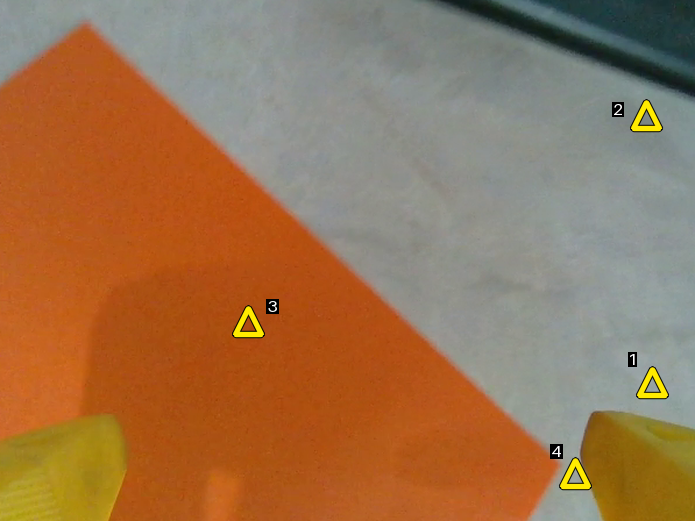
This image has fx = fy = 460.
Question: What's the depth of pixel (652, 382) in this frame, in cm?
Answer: Approximately 15.3 centimetres.

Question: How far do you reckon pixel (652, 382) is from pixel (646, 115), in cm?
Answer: Approximately 9.7 centimetres.

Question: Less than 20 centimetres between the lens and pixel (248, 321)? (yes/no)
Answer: Yes.

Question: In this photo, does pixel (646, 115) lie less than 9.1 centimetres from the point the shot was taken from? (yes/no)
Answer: No.

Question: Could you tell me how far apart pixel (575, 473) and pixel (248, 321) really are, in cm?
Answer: Approximately 11.3 centimetres.

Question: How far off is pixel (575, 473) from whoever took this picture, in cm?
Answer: Approximately 14.2 centimetres.

